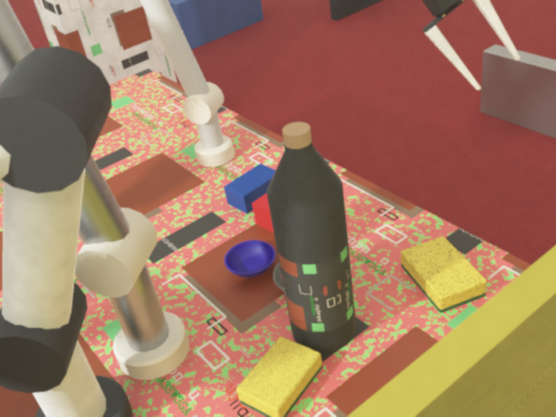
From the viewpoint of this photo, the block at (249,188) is 43 in away.
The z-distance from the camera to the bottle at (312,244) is 28 in.
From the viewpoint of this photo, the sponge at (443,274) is 34 in away.
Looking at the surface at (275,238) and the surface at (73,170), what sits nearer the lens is the surface at (73,170).
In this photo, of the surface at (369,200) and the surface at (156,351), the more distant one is the surface at (369,200).
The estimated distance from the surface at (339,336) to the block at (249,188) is 14 in.
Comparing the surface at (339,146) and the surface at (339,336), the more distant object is the surface at (339,146).
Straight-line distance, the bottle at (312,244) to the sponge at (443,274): 10 in.
